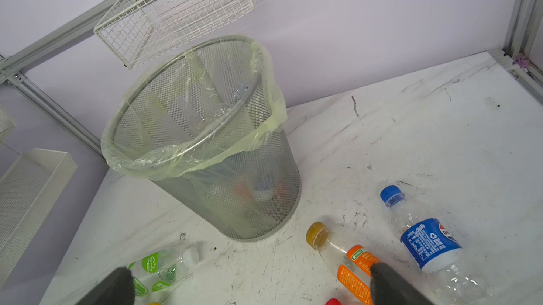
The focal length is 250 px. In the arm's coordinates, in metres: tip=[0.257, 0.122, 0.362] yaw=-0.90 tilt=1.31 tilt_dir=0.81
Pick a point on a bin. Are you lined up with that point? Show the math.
Bin: pixel (223, 197)
Going straight down, the gripper lands: below the image
Offset right in the image ≈ -0.123 m
Offset up in the image ≈ 0.169 m
Image right, in the arm's axes = (cos(yaw), sin(yaw)) = (cos(-0.90), sin(-0.90)) = (0.622, -0.783)
Image up, in the arm's axes = (-sin(yaw), cos(yaw)) = (0.783, 0.622)
Move = offset right × image right + offset up × image up = -0.123 × (0.622, -0.783) + 0.169 × (0.783, 0.622) = (0.056, 0.201) m
Goal = tip + move = (0.257, 0.122) + (0.056, 0.201) = (0.313, 0.323) m
Length of the move = √(0.056² + 0.201²) = 0.209 m
Lined up (within 0.02 m)? 0.209 ≥ 0.02, so no
